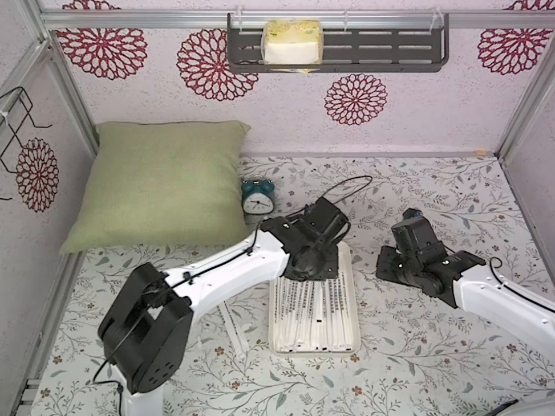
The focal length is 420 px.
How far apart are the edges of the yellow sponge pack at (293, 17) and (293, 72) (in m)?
0.114
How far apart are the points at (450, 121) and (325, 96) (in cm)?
37.7
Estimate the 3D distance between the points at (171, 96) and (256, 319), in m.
0.623
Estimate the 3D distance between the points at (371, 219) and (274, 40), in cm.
50.2
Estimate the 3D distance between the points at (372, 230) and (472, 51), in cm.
50.7
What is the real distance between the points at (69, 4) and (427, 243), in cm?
89.9
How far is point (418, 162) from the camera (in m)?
1.232
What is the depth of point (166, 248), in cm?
104.2
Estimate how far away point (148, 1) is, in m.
0.933
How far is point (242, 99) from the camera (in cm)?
114.7
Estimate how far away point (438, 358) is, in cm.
87.2
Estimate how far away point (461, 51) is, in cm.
104.2
